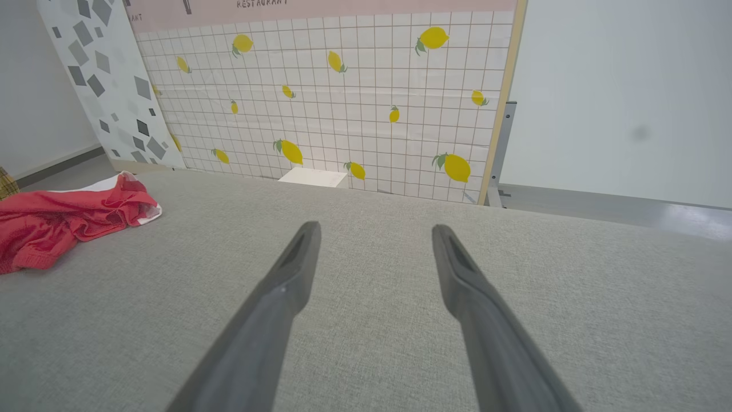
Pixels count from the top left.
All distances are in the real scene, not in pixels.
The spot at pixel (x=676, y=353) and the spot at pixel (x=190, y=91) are 1333 millimeters apart.
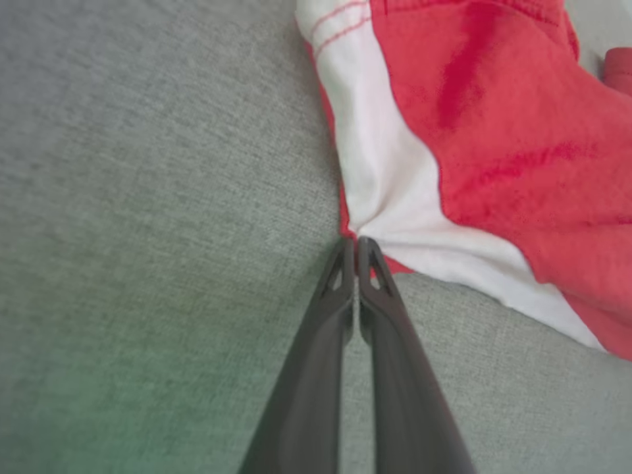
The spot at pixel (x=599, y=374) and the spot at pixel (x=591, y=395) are 13 millimeters apart.
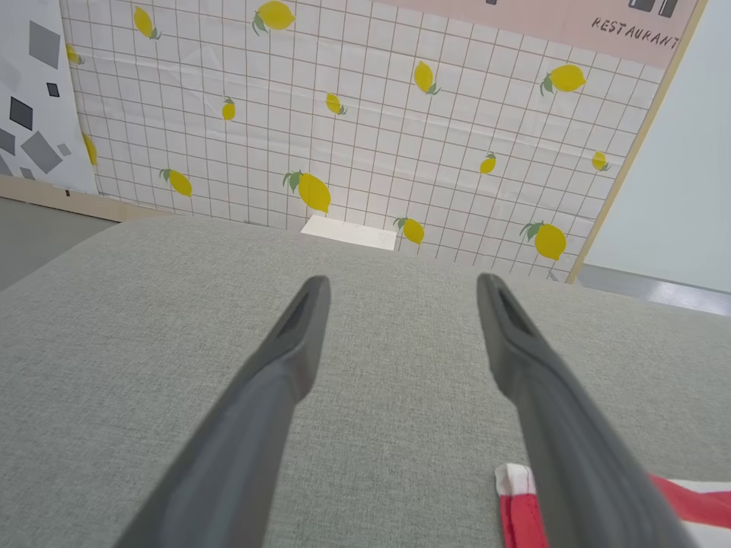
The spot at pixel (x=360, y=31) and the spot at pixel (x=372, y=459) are 759 millimeters apart.
